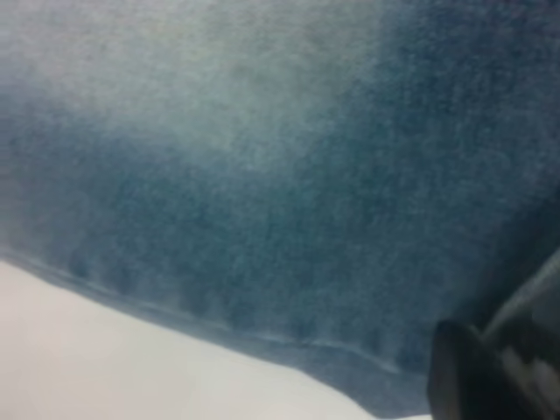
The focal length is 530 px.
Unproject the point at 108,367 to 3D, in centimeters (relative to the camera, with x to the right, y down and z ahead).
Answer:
(-6.9, 6.3, 22.3)

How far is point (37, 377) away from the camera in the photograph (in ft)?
0.813

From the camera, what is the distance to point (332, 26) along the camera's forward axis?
127 millimetres

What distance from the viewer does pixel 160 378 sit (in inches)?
8.30

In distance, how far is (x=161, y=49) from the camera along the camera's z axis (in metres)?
0.148

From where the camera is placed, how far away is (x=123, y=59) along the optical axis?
15.5 cm

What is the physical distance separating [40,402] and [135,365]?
71mm

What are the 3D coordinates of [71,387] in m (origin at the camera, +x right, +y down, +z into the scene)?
(-0.090, 0.076, 0.237)

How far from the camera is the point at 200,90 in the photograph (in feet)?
0.480

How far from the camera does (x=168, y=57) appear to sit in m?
0.148

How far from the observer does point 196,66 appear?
14.5 cm

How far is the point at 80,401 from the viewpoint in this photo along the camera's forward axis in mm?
236

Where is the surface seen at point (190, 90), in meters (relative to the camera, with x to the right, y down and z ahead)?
(-0.024, -0.034, 0.148)
